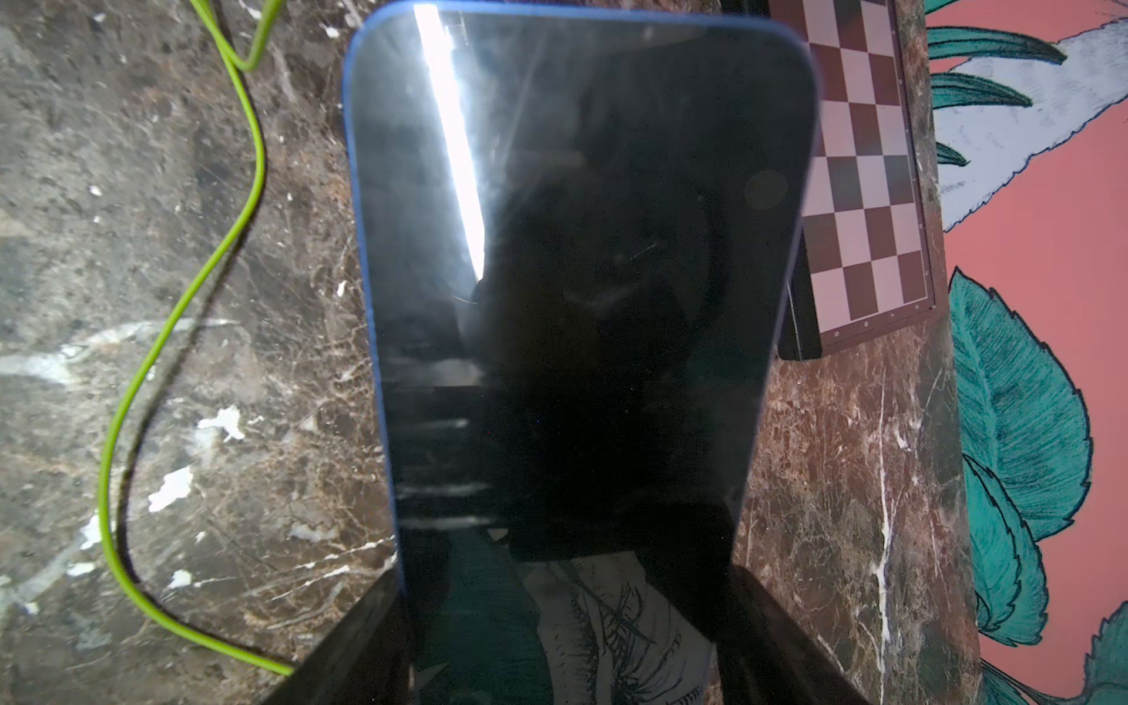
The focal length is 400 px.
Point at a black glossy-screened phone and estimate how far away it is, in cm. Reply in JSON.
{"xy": [581, 153], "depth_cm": 5.8}
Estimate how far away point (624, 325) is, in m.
0.067
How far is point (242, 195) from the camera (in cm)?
14.1
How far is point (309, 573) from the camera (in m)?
0.147
